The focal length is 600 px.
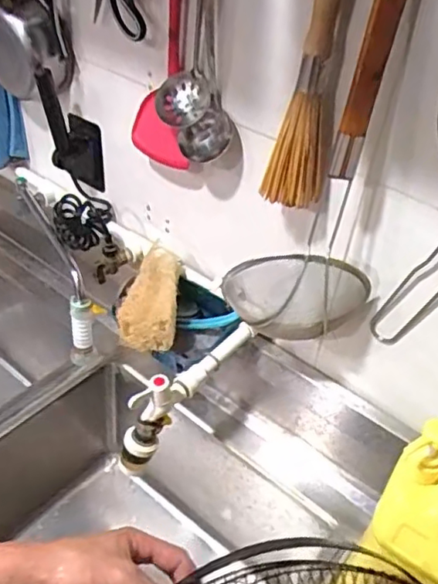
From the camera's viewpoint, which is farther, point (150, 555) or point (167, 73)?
point (167, 73)

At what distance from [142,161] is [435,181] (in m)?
0.438

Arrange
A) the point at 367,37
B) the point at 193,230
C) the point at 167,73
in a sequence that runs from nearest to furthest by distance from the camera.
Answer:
the point at 367,37 < the point at 167,73 < the point at 193,230

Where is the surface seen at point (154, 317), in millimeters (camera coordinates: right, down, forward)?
(-87, 35, 798)

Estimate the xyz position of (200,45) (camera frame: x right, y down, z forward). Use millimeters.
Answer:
(-23, -294, 725)

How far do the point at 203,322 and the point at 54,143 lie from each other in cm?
41.8

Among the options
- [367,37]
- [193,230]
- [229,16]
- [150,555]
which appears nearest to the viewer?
[150,555]

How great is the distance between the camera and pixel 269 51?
682 mm

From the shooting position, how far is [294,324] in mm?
713

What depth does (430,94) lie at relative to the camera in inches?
23.20

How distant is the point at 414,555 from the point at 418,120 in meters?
0.424

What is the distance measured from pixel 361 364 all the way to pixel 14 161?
2.334 ft

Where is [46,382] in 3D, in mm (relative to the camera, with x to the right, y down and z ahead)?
(-278, 147, 943)

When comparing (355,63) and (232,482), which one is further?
(232,482)

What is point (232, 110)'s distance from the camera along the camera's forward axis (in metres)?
0.755

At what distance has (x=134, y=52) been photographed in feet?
2.547

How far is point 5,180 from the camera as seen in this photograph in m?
1.144

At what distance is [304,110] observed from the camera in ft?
2.090

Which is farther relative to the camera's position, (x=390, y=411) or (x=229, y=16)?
(x=390, y=411)

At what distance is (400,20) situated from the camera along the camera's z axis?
0.556 meters

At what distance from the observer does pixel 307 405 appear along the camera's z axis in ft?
2.882

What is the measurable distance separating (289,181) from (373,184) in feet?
0.302

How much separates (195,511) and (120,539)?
0.569 meters
